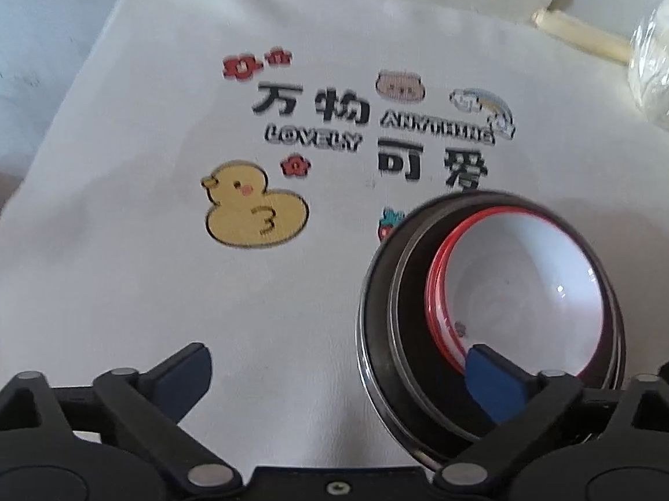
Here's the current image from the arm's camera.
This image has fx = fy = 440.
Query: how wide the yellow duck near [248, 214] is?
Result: approx. 2.2 inches
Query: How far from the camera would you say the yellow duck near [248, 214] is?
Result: approx. 10.2 inches
